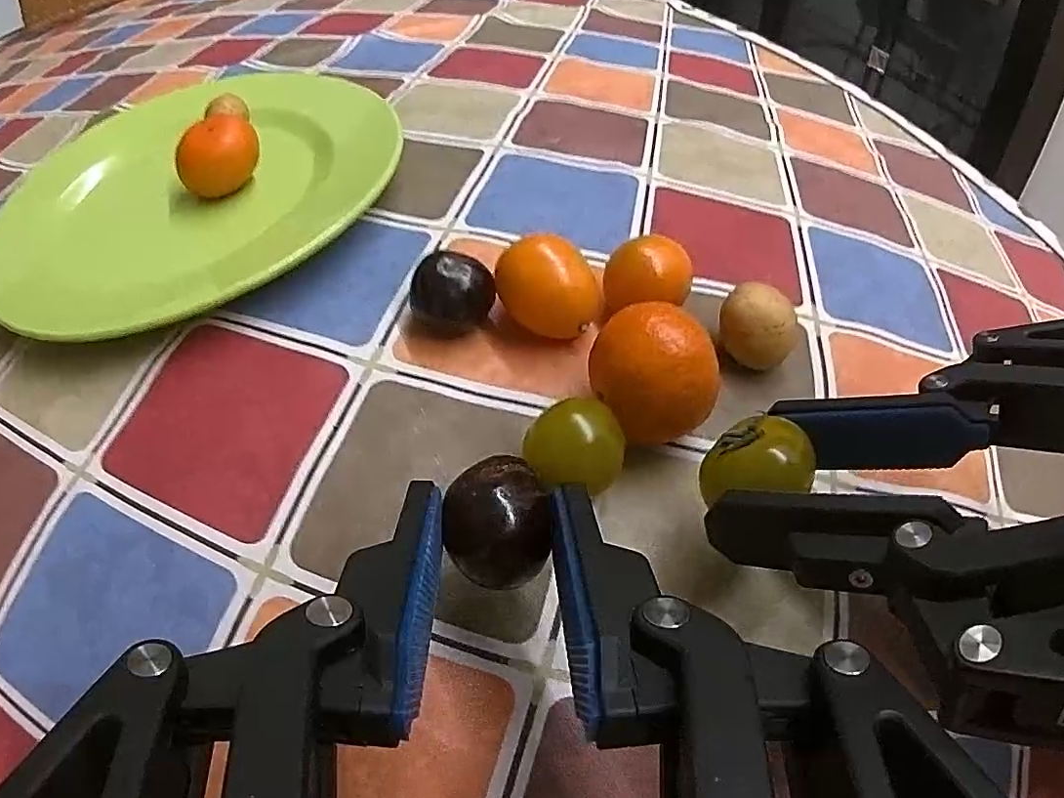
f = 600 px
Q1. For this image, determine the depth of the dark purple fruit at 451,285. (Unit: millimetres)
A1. roughly 191 millimetres

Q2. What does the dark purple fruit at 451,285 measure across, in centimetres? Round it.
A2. roughly 3 centimetres

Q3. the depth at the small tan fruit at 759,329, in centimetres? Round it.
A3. roughly 18 centimetres

